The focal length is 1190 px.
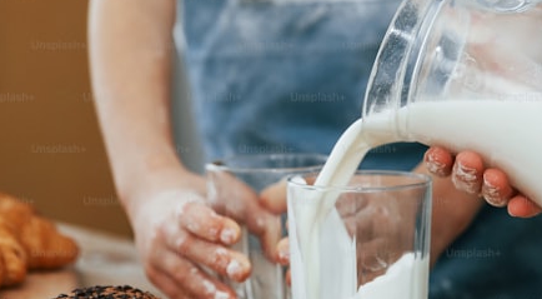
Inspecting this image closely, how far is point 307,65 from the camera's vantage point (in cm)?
152

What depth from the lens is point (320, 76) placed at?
152cm

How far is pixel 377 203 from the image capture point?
0.94m

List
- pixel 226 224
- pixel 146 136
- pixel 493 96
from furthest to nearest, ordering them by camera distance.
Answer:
pixel 146 136
pixel 226 224
pixel 493 96

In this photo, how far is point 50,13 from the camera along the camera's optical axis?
3044 mm

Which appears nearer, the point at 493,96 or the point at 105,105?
the point at 493,96

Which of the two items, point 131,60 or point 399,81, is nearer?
point 399,81

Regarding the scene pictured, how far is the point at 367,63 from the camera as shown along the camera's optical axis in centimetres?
150

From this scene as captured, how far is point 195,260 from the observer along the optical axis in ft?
3.65

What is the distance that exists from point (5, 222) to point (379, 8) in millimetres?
531

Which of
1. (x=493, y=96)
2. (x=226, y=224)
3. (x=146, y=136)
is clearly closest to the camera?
(x=493, y=96)

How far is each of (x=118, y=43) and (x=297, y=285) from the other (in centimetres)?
64

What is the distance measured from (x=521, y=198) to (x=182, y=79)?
246cm

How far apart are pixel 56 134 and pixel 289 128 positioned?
1637mm

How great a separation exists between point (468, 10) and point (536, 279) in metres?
0.71

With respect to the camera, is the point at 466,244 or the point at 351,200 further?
the point at 466,244

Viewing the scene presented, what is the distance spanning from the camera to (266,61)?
1.54 meters

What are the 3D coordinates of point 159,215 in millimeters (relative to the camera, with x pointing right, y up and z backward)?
(-114, -68, -1221)

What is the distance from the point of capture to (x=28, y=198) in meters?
3.03

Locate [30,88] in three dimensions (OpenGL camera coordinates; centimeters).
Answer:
(-60, 15, -302)

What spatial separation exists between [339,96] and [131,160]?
29 cm

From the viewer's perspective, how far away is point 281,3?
5.03 ft

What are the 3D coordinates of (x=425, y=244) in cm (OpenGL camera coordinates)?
(13, -8, -98)
